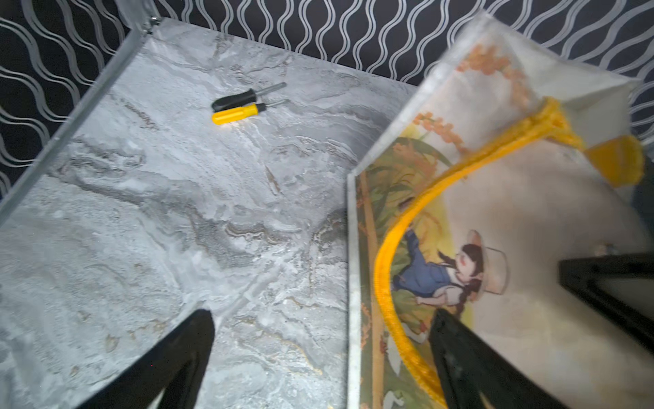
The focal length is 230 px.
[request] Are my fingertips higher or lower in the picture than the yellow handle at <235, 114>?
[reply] lower
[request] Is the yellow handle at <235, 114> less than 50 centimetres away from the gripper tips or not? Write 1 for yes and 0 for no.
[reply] 1
